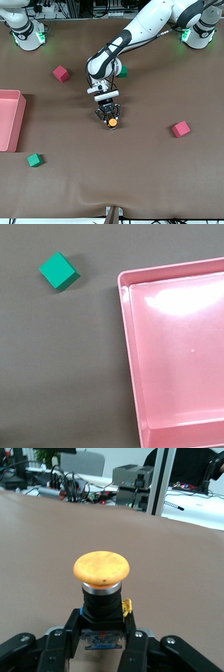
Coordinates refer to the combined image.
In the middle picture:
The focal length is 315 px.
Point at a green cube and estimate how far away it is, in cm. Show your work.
Position in the image: (57, 270)
Edges: (48, 259), (70, 285)
Size in the image = √((70 - 48)² + (285 - 259)²) = 34 px
Actual size ≈ 6.1 cm
Distance from the camera = focal length × actual size / size in the image = 315 × 6.1 / 34 = 56.5 cm
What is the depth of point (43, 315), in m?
0.637
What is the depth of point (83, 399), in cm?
65.5
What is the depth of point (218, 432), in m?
0.596
